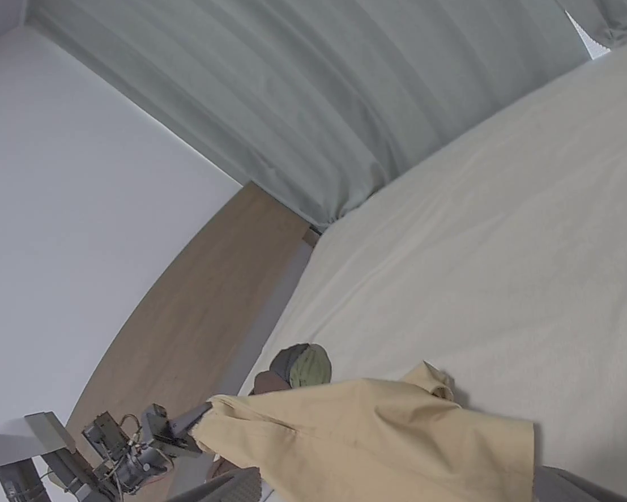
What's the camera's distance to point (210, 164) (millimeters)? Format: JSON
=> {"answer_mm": 1609}
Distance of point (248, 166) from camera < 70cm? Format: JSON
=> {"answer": false}
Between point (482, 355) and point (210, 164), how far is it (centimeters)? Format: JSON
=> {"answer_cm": 162.4}
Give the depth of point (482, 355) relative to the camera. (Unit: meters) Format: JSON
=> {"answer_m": 0.297}
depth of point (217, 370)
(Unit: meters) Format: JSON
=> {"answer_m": 1.044}
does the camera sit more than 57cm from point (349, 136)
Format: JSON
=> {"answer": true}
